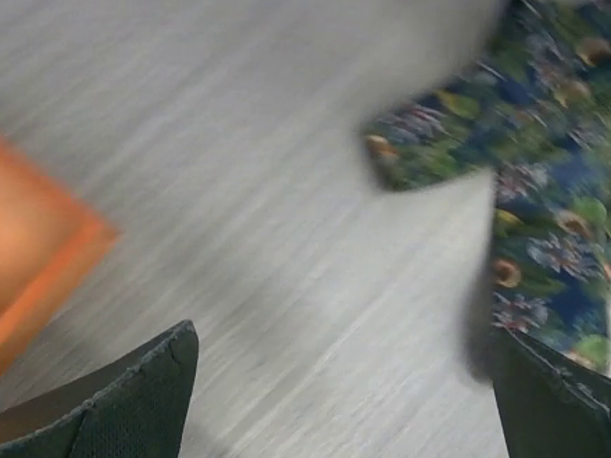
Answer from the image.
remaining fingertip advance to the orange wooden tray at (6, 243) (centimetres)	9.9
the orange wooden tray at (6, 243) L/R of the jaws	left
